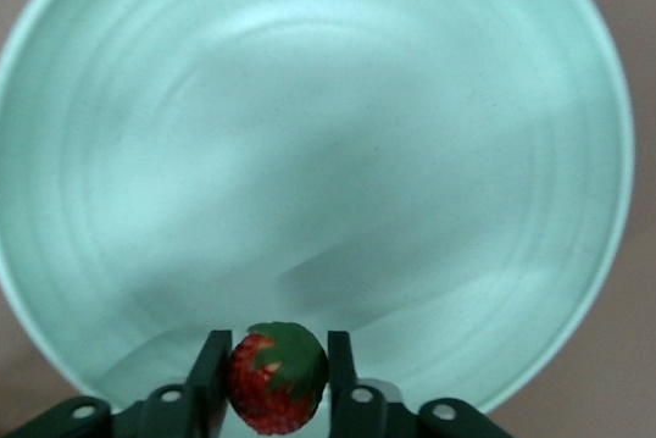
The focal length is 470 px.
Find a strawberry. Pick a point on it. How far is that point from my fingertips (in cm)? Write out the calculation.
Where the fingertips would meet: pixel (277, 358), depth ≈ 16.4 cm
Strawberry: pixel (276, 382), depth ≈ 13.2 cm
Forward = object depth - fingertip depth = 13.2 - 16.4 = -3.2 cm
Right of the fingertips ≈ 0.2 cm
Down from the fingertips ≈ -0.5 cm
Distance = sqrt(forward^2 + right^2 + down^2) = sqrt((-3.2)^2 + 0.2^2 + (-0.5)^2) = 3.2 cm
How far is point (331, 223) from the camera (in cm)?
16.7
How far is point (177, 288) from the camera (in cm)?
16.8
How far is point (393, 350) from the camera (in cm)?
18.4
